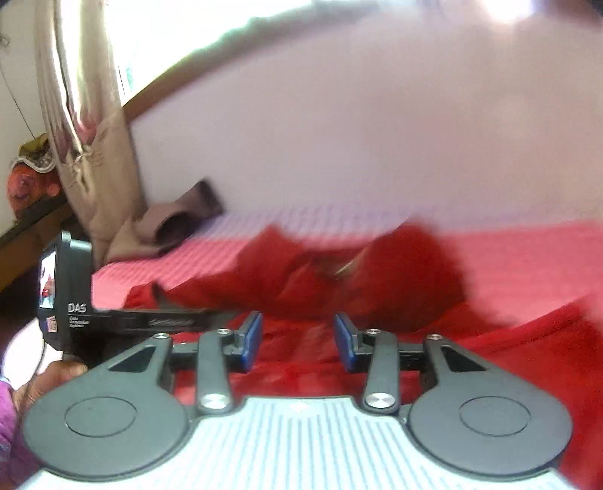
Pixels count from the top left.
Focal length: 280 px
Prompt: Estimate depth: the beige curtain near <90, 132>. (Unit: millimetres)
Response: 633

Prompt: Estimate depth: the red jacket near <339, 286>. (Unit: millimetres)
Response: 230

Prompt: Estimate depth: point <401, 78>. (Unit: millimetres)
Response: 316

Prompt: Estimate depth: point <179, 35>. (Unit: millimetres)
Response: 533

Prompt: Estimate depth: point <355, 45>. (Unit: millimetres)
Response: 318

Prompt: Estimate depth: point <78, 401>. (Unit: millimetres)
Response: 46

